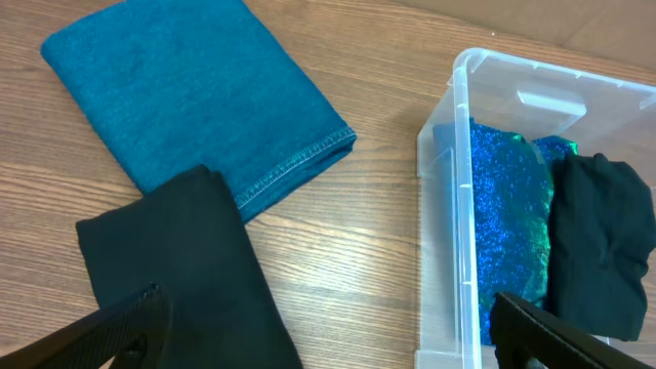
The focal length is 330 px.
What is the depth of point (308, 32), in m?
0.48
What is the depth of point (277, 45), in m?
0.41
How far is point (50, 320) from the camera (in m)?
0.31
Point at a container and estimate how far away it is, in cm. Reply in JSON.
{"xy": [536, 98], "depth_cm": 38.1}
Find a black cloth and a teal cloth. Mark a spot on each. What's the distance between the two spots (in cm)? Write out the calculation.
Black cloth: pixel (169, 241), depth ≈ 28.2 cm
Teal cloth: pixel (192, 91), depth ≈ 35.8 cm
Difference across the image ≈ 14.9 cm
Depth difference = 35.8 − 28.2 = 7.6 cm
Straight-line distance = √(difference across the image² + depth difference²) = √(14.9² + 7.6²) = 16.7 cm
